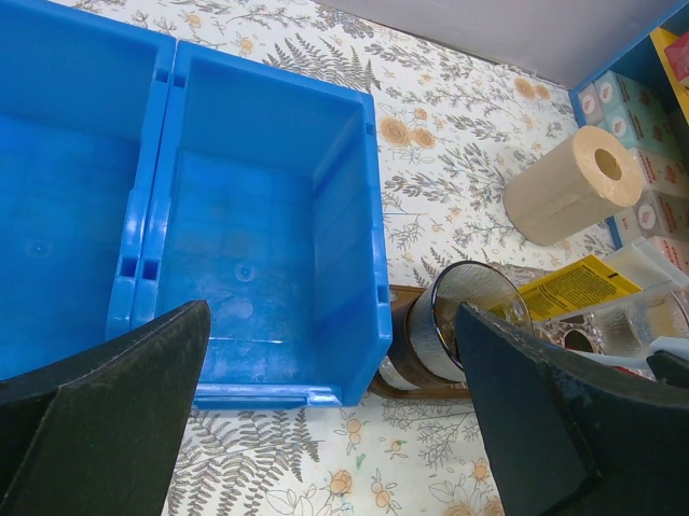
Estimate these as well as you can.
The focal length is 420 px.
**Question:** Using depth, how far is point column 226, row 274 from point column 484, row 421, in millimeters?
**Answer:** 272 millimeters

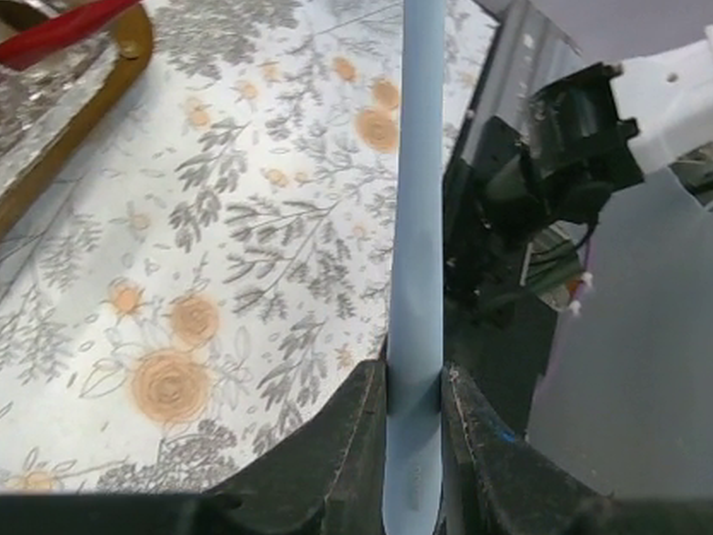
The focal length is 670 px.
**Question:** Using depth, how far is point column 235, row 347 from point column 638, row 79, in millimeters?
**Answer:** 304 millimeters

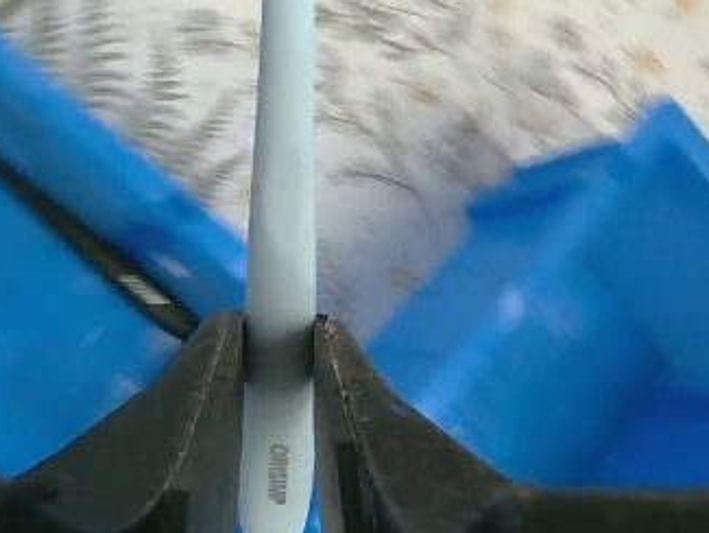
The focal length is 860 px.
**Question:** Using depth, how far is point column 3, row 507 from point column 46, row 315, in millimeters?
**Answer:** 327 millimeters

